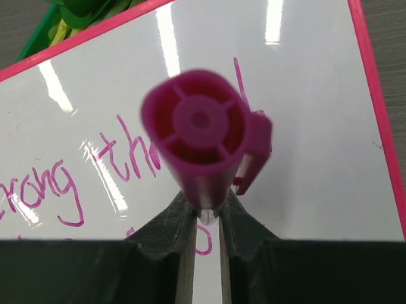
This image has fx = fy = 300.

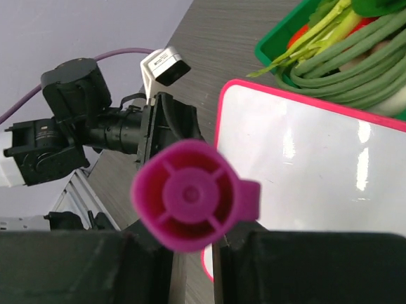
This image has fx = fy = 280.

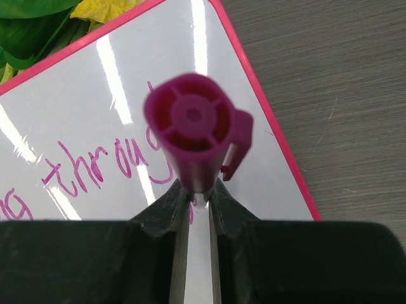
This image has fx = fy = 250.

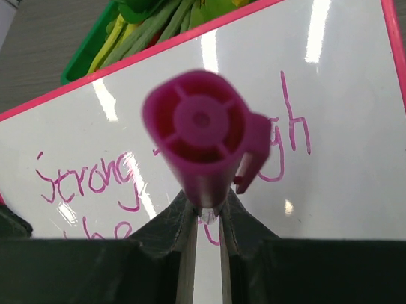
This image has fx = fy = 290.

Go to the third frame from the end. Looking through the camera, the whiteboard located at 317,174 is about 22.6 cm away.
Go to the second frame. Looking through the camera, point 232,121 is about 29.5 cm away.
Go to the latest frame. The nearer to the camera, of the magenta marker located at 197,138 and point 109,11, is the magenta marker located at 197,138.
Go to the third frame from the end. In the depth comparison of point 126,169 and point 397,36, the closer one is point 397,36.
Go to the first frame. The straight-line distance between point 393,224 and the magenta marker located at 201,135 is 16.2 cm.
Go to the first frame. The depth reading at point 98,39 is 19.6 cm.
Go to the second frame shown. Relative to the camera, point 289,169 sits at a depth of 24.8 cm.
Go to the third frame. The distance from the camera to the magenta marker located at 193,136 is 5.9 cm.
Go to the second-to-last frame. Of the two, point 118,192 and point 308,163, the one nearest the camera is point 118,192.
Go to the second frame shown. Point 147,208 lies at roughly 6.3 cm from the camera.
